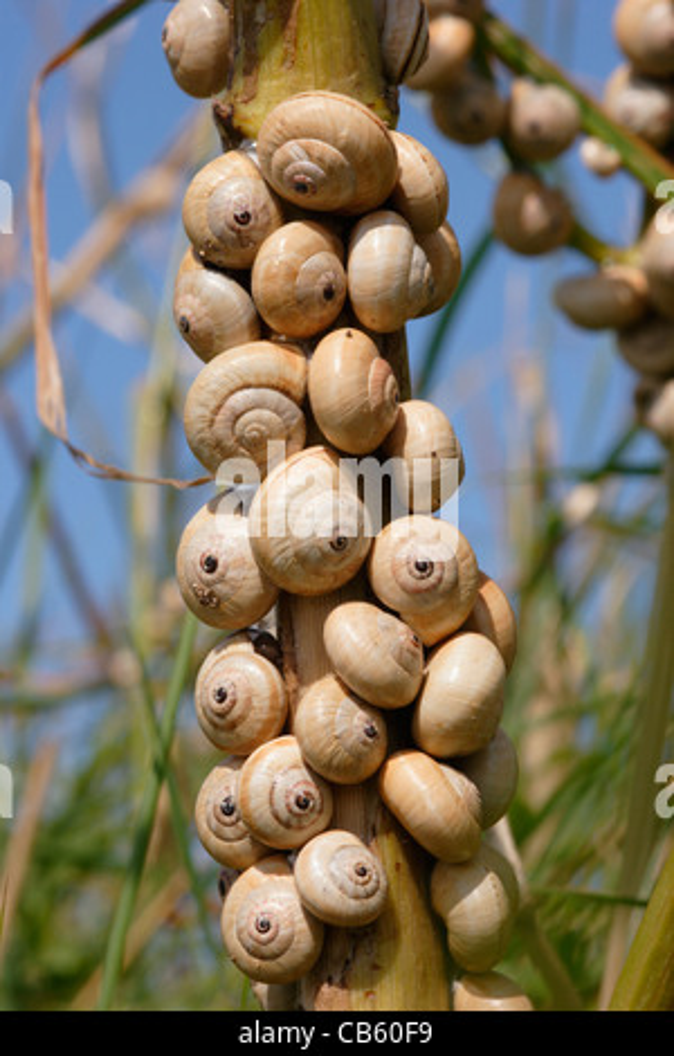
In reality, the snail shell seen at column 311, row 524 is 0.012 meters wide.
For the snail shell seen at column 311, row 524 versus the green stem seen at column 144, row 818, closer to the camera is the snail shell.
